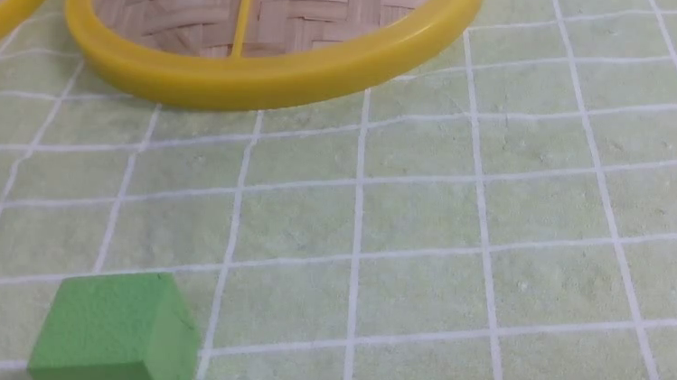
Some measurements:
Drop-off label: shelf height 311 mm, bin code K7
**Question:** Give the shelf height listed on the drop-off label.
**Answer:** The shelf height listed is 311 mm.

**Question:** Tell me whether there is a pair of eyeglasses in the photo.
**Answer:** No, there are no eyeglasses in the photo.

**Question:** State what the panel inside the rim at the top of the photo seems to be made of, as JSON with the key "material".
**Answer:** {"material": "woven plant strips, such as bamboo or straw"}

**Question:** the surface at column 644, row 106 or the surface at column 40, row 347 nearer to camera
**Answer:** The surface at column 40, row 347.

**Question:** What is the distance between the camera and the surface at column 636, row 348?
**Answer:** Roughly 26.0 cm.

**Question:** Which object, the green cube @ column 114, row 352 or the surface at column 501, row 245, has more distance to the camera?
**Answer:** The surface at column 501, row 245.

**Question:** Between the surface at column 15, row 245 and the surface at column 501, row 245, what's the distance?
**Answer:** Roughly 19.0 cm.

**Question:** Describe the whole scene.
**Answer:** A pale green surface with a grid of white lines fills most of the view. A green block sits at the lower left, and an item with a thick yellow rim around a woven tan panel is at the top, with a bit more yellow in the top left corner.

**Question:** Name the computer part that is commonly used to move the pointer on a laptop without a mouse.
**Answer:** The touchpad

